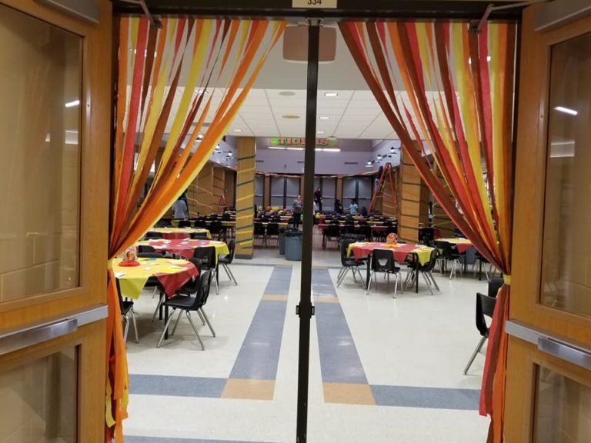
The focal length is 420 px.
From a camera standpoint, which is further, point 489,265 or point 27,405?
point 489,265

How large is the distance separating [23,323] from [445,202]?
91.1 inches

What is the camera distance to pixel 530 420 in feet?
7.31

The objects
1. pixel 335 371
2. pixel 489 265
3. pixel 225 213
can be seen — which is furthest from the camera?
pixel 225 213

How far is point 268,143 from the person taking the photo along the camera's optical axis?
2311 cm

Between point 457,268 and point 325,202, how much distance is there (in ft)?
47.2

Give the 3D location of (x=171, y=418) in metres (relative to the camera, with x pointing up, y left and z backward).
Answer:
(-1.44, 0.90, -3.06)

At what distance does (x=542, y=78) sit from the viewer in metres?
2.14

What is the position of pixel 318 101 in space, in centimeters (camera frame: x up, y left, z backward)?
(194, -38, -679)

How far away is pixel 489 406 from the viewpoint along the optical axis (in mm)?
2510

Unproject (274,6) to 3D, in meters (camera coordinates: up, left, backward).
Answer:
(1.16, 0.11, -2.28)

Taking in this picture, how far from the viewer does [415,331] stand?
5.30 metres

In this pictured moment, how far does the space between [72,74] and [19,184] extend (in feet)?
2.11

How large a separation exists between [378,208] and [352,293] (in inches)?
591

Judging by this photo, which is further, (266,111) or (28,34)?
(266,111)

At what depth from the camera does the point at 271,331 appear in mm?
5094

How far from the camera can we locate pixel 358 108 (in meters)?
7.27

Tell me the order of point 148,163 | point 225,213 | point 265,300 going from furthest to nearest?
point 225,213, point 265,300, point 148,163

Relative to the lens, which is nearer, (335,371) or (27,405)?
(27,405)

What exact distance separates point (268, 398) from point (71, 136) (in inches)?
94.6

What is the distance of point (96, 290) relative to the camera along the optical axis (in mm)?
2295

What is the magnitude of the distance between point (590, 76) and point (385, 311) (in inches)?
181

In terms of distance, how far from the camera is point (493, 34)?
2.46 m
